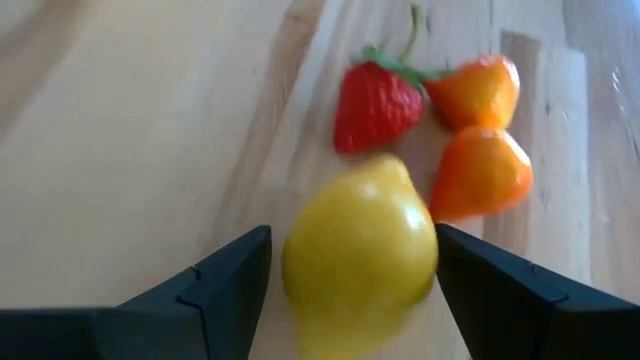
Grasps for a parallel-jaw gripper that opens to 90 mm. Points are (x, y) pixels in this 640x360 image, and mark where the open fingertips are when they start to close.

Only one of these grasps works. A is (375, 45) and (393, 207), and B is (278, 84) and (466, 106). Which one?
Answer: A

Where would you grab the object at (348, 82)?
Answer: [[337, 207], [402, 48]]

